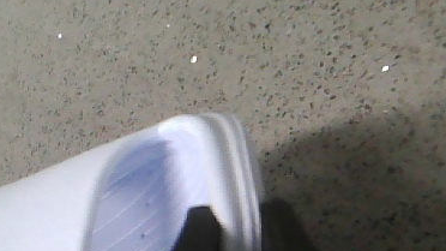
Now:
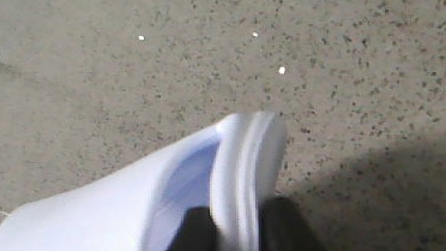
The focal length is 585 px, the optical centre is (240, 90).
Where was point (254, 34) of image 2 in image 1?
[167, 25]
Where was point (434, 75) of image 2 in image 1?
[330, 54]
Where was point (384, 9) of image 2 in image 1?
out of view
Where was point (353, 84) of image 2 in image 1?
[258, 69]
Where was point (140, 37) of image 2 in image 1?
[59, 35]
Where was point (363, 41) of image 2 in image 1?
[266, 26]
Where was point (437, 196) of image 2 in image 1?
[335, 170]
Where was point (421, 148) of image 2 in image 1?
[320, 125]
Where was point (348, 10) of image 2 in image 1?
out of view
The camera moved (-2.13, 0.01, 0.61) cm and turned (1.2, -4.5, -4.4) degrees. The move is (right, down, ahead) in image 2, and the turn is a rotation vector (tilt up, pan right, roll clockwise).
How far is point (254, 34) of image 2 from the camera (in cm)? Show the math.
In image 1: (167, 25)
Lens distortion: small
Corrected for the turn = (167, 25) rotated by (-1.2, 4.5, 4.4) degrees = (218, 34)
Parallax in x = 218 - 254 = -36 px
Pixels from centre = 218 - 240 = -22 px
Depth = (focal length × move right - pixels from centre × move ahead) / parallax = (585 × (-2.13) - (-22) × 0.61) / (-36) = (-1246.05 - (-13.42)) / (-36) = -1232.63 / (-36) = 34.2 cm
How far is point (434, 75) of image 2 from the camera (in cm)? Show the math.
In image 1: (330, 54)
Lens distortion: small
Corrected for the turn = (330, 54) rotated by (-1.2, 4.5, 4.4) degrees = (380, 75)
Parallax in x = 380 - 434 = -54 px
Pixels from centre = 380 - 240 = 140 px
Depth = (focal length × move right - pixels from centre × move ahead) / parallax = (585 × (-2.13) - 140 × 0.61) / (-54) = (-1246.05 - 85.4) / (-54) = -1331.45 / (-54) = 24.7 cm
